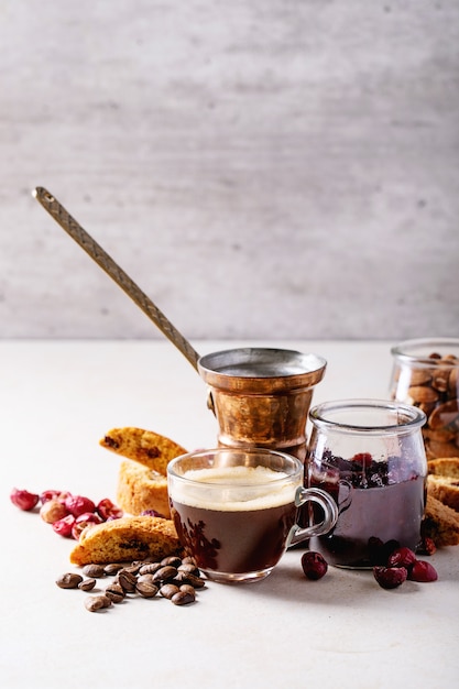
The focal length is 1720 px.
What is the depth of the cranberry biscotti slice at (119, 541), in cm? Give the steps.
Edges: (69, 554), (180, 542)
Physical size ≈ 5.6 cm
Apparent size = √((180 − 69)² + (554 − 542)²) = 112 px
Distance from the camera = focal length × physical size ÷ apparent size = 1720 × 5.6 ÷ 112 = 86.0 cm
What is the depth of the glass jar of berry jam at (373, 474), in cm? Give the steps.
Edges: (365, 400), (365, 569)
Physical size ≈ 8.4 cm
Apparent size = 569 − 400 = 169 px
Distance from the camera = focal length × physical size ÷ apparent size = 1720 × 8.4 ÷ 169 = 85.5 cm
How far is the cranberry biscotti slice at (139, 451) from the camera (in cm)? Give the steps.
Edges: (99, 442), (186, 451)
Physical size ≈ 4.7 cm
Apparent size = √((186 − 99)² + (451 − 442)²) = 87 px
Distance from the camera = focal length × physical size ÷ apparent size = 1720 × 4.7 ÷ 87 = 92.9 cm
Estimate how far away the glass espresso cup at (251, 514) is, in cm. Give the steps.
Edges: (170, 512), (337, 512)
Physical size ≈ 8.1 cm
Apparent size = 337 − 170 = 167 px
Distance from the camera = focal length × physical size ÷ apparent size = 1720 × 8.1 ÷ 167 = 83.4 cm
